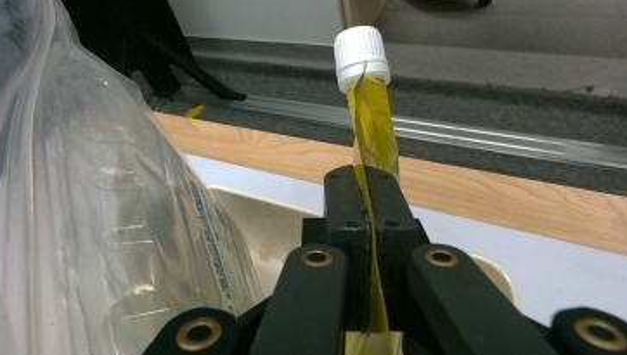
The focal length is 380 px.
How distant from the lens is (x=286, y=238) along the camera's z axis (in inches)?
11.76

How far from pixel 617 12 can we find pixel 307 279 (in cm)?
180.6

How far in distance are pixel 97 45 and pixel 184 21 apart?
1.360 ft

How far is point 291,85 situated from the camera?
1483 millimetres

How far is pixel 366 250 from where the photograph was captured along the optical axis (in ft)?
0.271

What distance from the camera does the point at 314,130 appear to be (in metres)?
1.316

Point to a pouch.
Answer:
(371, 116)

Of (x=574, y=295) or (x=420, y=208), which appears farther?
(x=420, y=208)

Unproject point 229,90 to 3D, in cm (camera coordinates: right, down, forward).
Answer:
(-33.0, -34.2, 148.8)

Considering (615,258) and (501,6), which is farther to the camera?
(501,6)

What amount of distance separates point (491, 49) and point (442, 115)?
1.260 ft

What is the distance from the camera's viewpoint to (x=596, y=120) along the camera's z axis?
3.548 feet

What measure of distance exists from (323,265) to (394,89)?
4.408ft

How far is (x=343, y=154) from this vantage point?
1.409ft

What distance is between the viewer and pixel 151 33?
1.402 metres

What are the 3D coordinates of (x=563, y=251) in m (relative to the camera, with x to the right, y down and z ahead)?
(0.200, 0.059, 0.294)

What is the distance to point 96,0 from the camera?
126.0 cm

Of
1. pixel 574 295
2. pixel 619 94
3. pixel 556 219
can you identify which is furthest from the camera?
pixel 619 94
